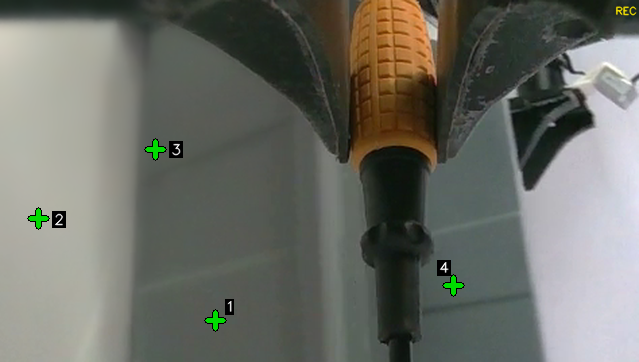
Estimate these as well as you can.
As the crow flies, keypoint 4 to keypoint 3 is 27.8 centimetres.
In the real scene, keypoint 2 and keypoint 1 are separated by 11.5 centimetres, point to point.
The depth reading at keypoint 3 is 38.6 centimetres.
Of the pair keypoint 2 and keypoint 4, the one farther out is keypoint 4.
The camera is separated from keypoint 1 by 30.5 centimetres.
